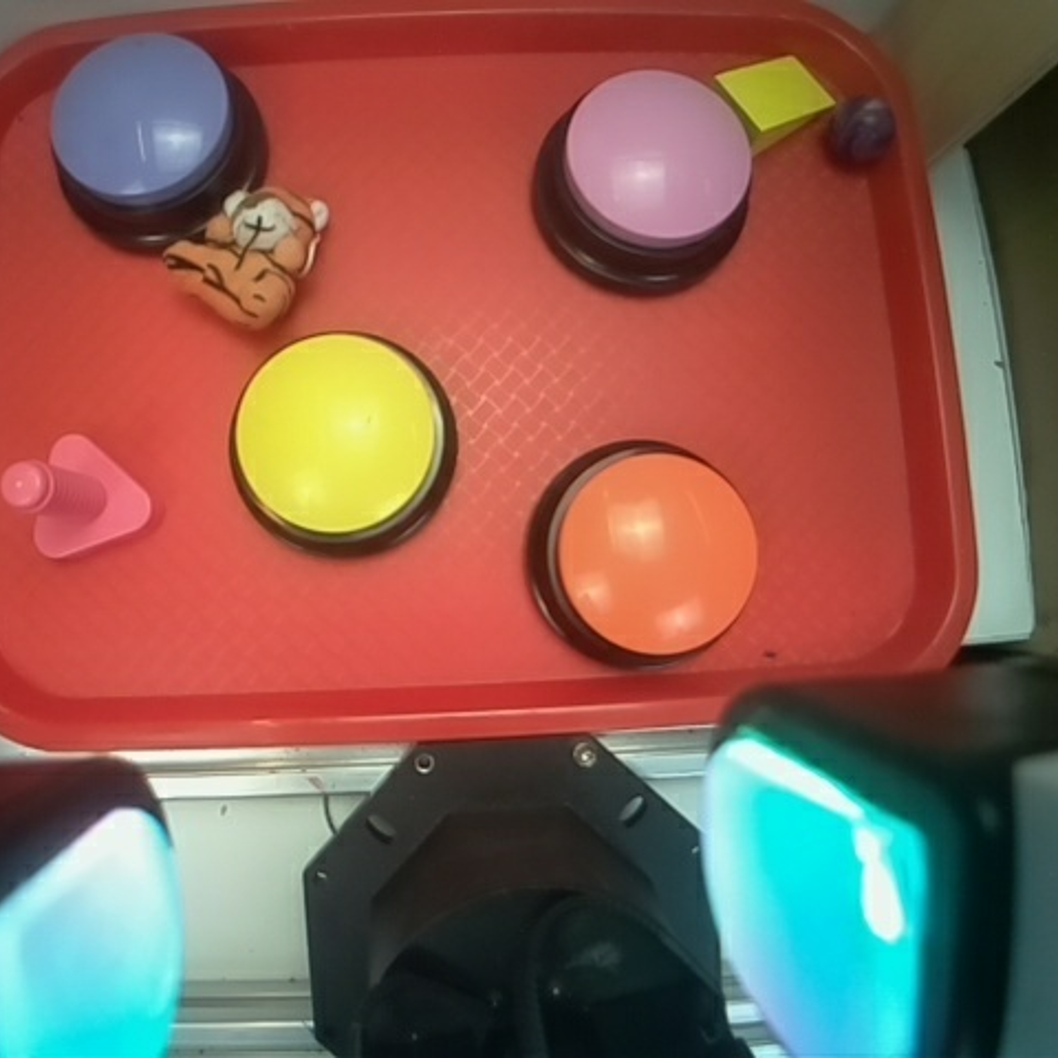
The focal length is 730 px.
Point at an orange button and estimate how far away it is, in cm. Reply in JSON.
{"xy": [653, 549], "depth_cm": 25.8}
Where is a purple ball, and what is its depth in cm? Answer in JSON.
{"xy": [858, 131], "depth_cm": 28.8}
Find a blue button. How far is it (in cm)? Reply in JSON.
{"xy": [142, 122], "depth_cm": 26.9}
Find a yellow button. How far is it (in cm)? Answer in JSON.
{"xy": [342, 437], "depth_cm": 25.9}
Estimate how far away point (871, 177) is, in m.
0.302
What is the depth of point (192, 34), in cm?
29.1
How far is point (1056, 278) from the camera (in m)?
0.281
